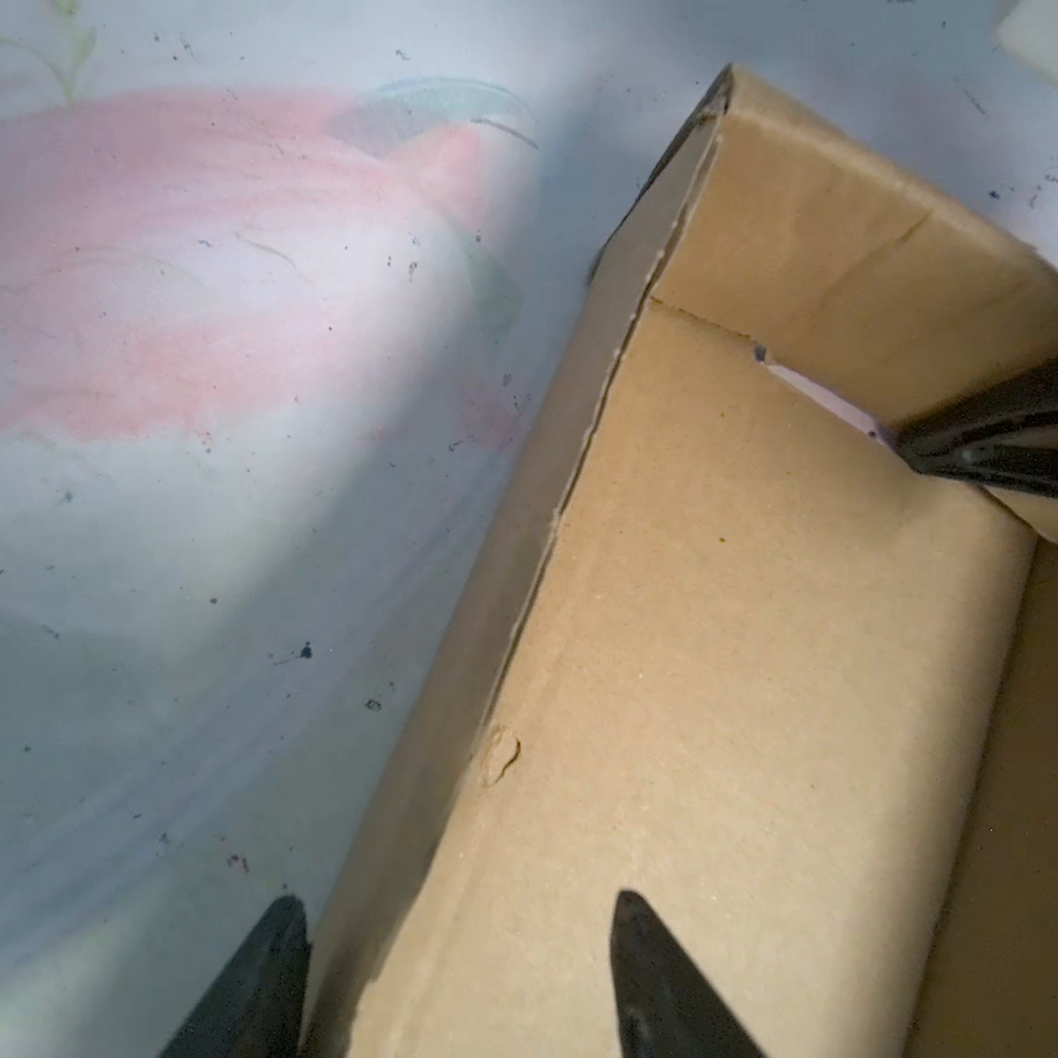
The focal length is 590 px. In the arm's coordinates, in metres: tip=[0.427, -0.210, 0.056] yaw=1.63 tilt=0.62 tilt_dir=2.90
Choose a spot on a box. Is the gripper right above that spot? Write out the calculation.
Box: pixel (903, 736)
Where the gripper would land: (407, 838)
Offset right in the image ≈ 0.136 m
Offset up in the image ≈ 0.018 m
Image right, in the arm's axes = (cos(yaw), sin(yaw)) = (cos(1.63), sin(1.63)) = (-0.059, 0.998)
Image up, in the arm's axes = (-sin(yaw), cos(yaw)) = (-0.998, -0.059)
Move = offset right · image right + offset up · image up = 0.136 · (-0.059, 0.998) + 0.018 · (-0.998, -0.059) = (-0.026, 0.135) m
Target = tip + move = (0.427, -0.210) + (-0.026, 0.135) = (0.401, -0.075) m
Distance to move = √((-0.026)² + 0.135²) = 0.137 m
Lined up (within 0.02 m)? 0.137 ≥ 0.02, so no
